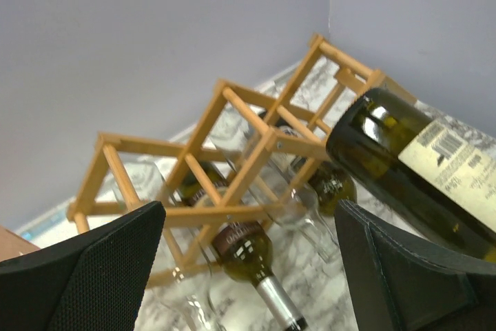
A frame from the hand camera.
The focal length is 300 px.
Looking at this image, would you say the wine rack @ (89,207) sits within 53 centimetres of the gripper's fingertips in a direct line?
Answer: Yep.
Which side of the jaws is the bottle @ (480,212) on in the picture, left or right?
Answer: Right.
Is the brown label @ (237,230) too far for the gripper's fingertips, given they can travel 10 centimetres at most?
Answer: Yep.
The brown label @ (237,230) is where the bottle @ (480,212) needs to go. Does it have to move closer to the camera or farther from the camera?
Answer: Farther.
